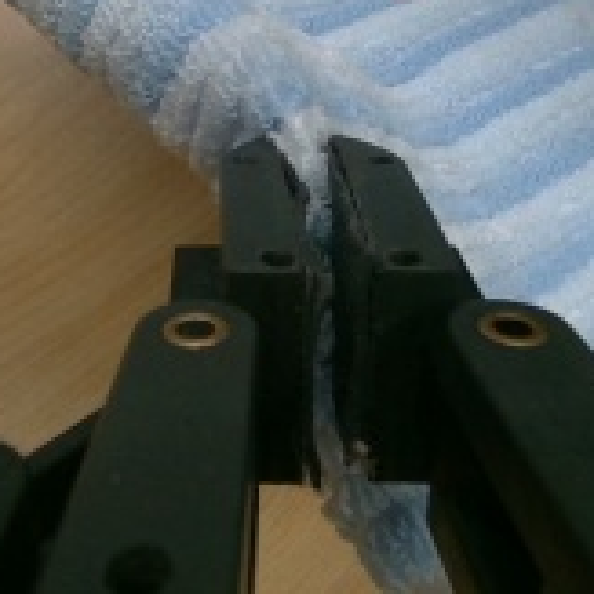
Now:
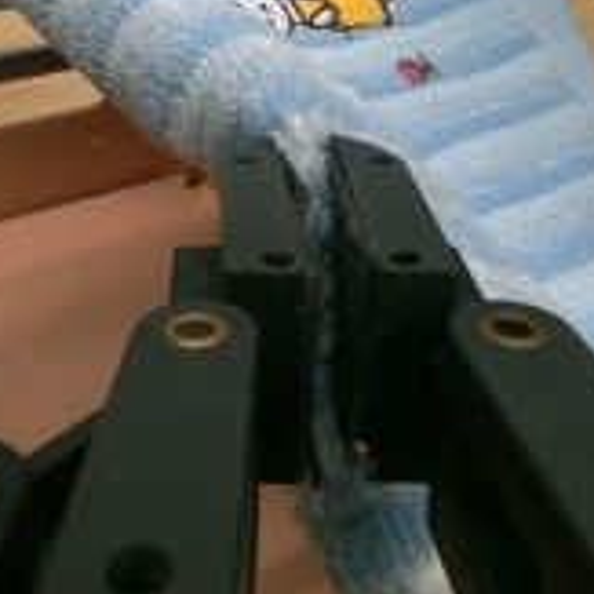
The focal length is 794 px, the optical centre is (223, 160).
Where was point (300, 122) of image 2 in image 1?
moved
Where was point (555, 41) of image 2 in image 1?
moved
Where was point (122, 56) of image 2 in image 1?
moved
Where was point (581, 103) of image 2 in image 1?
moved
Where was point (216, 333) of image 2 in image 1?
on the gripper
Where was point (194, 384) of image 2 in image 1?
on the gripper
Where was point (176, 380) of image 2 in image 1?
on the gripper
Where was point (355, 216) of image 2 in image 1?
on the gripper
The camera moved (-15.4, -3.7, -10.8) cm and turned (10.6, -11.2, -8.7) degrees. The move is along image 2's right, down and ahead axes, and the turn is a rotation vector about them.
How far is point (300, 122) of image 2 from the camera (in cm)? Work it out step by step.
In image 1: it moved, so can't triangulate
Depth by eye ≈ 12.2 cm
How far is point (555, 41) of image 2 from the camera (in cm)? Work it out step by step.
In image 1: it moved, so can't triangulate
Depth by eye ≈ 19.5 cm
